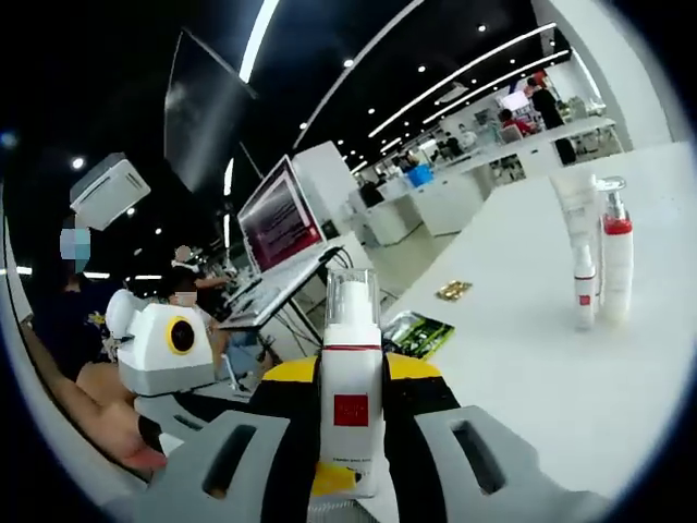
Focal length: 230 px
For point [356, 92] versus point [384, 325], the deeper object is point [356, 92].
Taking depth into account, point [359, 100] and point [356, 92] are 36.1 cm apart.
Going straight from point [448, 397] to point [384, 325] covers 40.5 cm.
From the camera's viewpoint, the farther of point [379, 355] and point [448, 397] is point [379, 355].
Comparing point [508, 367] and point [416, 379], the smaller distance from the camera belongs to point [416, 379].
